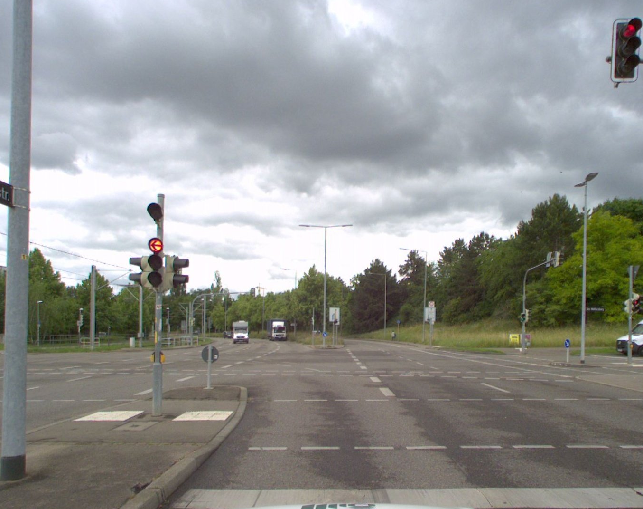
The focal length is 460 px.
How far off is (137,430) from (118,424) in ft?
2.34

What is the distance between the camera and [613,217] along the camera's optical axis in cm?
4902

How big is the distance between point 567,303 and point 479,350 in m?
18.3

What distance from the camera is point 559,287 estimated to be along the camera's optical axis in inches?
1908

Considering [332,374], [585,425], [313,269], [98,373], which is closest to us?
[585,425]

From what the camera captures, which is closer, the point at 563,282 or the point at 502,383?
the point at 502,383

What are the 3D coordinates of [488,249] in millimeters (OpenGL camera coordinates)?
(24792, 488, -68913)

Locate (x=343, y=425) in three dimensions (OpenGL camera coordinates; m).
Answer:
(0.36, -2.78, -7.26)

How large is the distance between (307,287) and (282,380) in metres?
49.8

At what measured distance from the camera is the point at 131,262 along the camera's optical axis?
8.24m

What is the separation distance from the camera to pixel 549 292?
47.6 metres

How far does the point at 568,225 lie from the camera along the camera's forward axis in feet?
177

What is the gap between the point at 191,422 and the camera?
7.28 metres

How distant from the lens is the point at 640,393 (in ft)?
34.0

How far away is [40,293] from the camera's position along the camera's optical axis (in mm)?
51658

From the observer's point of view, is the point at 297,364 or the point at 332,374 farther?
the point at 297,364

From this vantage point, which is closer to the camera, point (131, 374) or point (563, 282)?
point (131, 374)

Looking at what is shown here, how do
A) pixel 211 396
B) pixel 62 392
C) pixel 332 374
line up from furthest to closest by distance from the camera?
pixel 332 374
pixel 62 392
pixel 211 396

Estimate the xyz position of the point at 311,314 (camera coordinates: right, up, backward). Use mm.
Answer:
(-1381, -7990, -60593)

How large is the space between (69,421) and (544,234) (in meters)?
53.7

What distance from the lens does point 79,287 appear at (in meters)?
70.2

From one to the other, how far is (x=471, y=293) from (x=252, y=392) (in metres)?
65.7

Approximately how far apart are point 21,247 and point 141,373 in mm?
13891
